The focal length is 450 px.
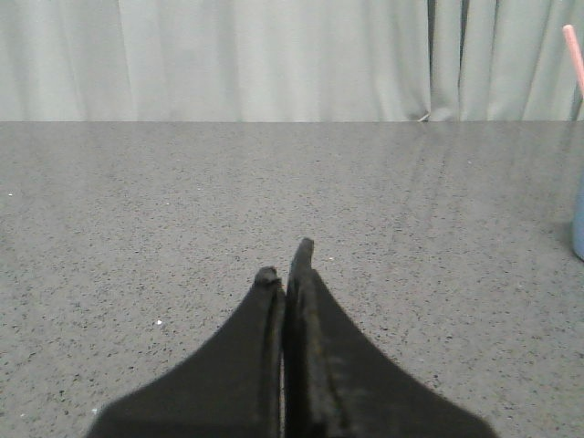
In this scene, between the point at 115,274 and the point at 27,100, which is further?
the point at 27,100

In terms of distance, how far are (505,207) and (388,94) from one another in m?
0.353

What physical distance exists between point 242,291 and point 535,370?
0.224m

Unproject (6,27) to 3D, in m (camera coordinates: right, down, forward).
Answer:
(-0.458, -0.274, 0.721)

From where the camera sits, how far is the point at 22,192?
54.4 cm

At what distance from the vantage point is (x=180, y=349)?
32.0cm

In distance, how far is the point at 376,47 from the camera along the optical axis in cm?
76.6

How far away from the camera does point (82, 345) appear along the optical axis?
1.062ft

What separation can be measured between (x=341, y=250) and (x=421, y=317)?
0.108m

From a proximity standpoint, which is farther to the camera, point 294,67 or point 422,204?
point 294,67

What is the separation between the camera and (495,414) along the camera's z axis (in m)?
0.277

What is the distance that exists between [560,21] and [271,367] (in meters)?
0.887

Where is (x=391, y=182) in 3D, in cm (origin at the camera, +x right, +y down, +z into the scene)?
(12.9, -2.1, 58.2)

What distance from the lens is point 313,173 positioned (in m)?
0.606

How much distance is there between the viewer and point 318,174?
1.980ft

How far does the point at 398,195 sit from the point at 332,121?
0.312 metres

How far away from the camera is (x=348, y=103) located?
809mm

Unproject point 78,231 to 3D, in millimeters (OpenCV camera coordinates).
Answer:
(-221, 33, 464)

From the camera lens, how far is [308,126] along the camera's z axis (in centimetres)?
79.4

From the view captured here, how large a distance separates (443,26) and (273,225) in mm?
493

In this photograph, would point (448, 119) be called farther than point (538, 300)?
Yes

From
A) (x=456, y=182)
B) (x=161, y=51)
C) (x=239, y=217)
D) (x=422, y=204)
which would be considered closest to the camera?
(x=239, y=217)

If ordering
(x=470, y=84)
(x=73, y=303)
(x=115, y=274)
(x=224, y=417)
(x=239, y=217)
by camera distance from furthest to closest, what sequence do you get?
(x=470, y=84), (x=239, y=217), (x=115, y=274), (x=73, y=303), (x=224, y=417)
